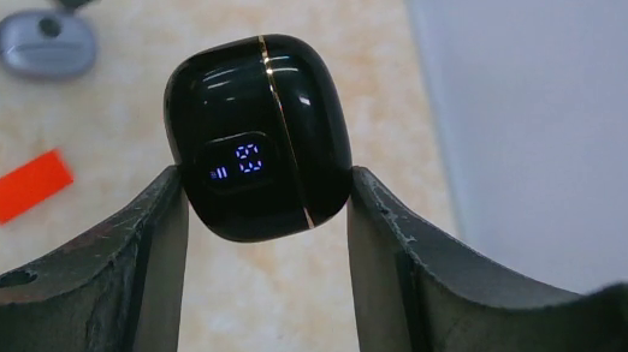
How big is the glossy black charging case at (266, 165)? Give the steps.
Real size: about 4.9 cm
Edges: (233, 43), (285, 235)
Size in the image = sqrt((285 - 233)^2 + (235 - 43)^2) = 199 px
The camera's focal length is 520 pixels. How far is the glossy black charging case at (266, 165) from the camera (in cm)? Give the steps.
Distance from the camera = focal length * real size / size in the image = 520 * 4.9 / 199 = 12.8 cm
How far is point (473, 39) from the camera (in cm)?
56.3
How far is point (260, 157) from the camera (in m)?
0.124
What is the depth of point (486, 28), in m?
0.550
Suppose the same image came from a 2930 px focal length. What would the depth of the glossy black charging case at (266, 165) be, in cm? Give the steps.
Distance from the camera = focal length * real size / size in the image = 2930 * 4.9 / 199 = 72.1 cm
